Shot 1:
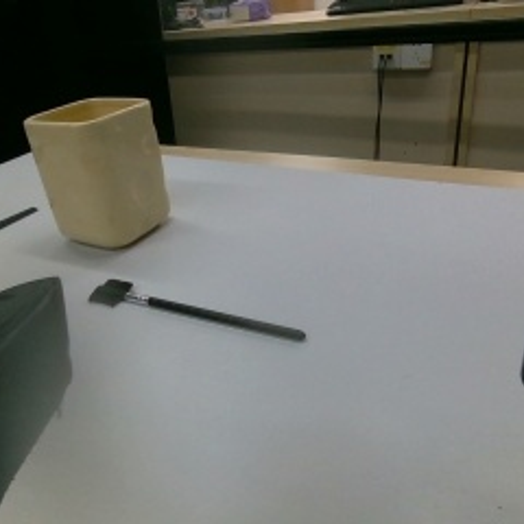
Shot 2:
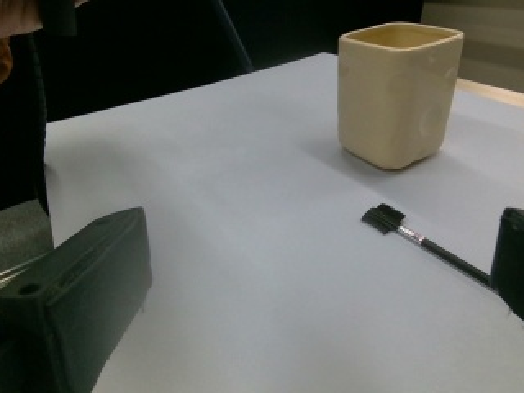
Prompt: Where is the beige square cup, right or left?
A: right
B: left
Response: A: right

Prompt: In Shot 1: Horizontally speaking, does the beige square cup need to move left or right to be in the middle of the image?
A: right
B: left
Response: A: right

